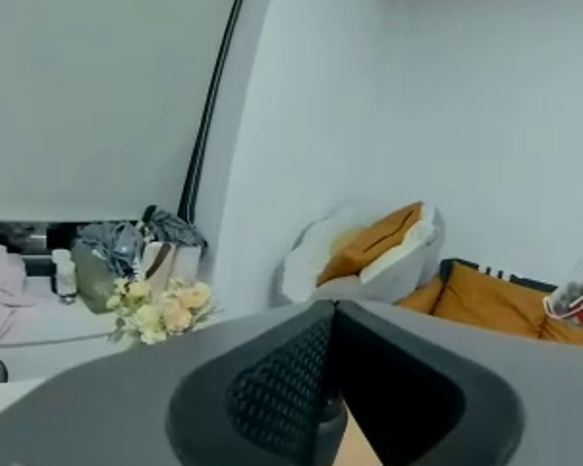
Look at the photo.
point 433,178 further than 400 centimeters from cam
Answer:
No.
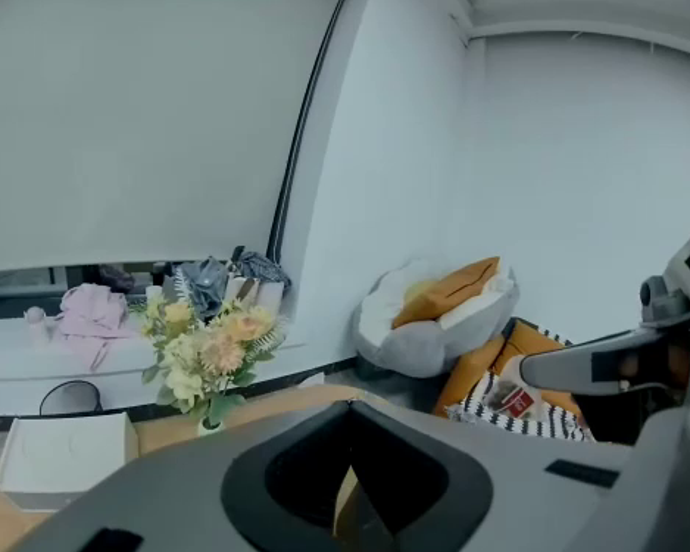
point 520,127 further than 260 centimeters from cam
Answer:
No.
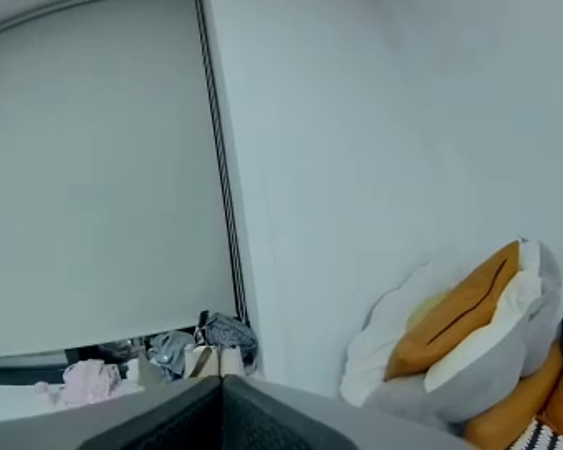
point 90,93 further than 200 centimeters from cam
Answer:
No.
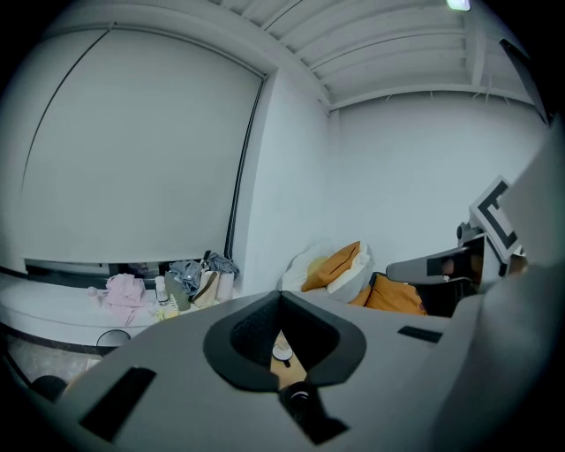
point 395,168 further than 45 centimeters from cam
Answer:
Yes.
